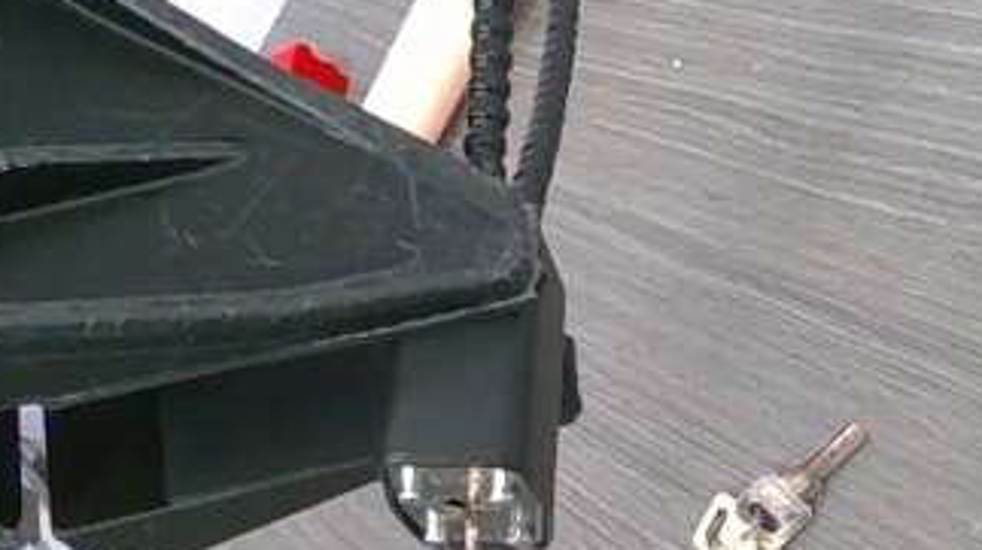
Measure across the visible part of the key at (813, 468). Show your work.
Real size ≈ 3.9 cm
Opposite edges: (755, 526), (859, 423)
Size in pixels = √((859 − 755)² + (526 − 423)²) = 146 px
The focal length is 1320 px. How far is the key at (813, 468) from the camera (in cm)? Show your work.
Distance = focal length × real size / size in pixels = 1320 × 3.9 / 146 = 35.3 cm
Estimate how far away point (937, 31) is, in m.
0.38
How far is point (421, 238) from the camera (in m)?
0.14
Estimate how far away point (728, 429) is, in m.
0.39
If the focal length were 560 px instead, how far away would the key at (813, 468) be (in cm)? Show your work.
Distance = focal length × real size / size in pixels = 560 × 3.9 / 146 = 15.0 cm
